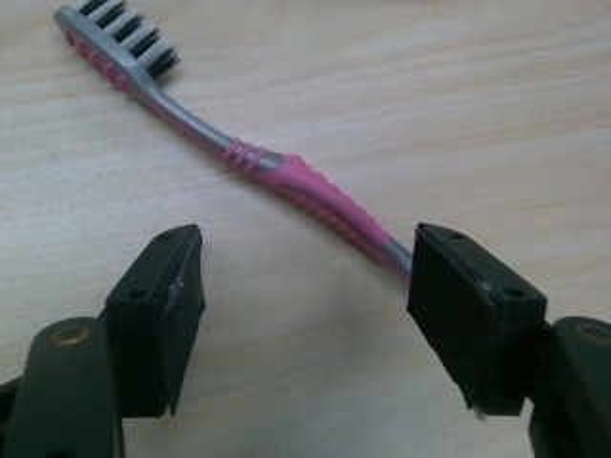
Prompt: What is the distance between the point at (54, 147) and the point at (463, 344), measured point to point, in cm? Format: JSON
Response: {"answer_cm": 10.9}

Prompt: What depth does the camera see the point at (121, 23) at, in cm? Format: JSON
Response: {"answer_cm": 10.4}

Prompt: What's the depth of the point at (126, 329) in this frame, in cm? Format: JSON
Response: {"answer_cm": 6.4}

